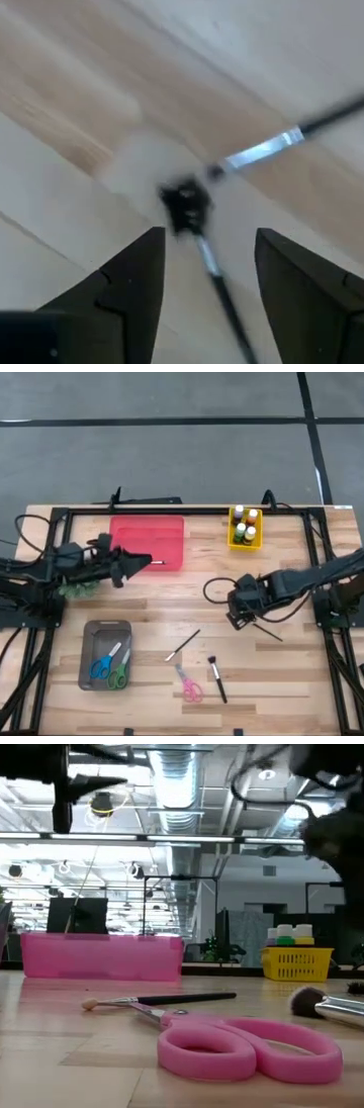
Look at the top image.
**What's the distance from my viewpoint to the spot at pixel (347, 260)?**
17.7 centimeters

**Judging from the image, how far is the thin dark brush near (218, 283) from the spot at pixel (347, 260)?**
6.6 centimeters

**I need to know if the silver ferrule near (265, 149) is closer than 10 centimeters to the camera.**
No

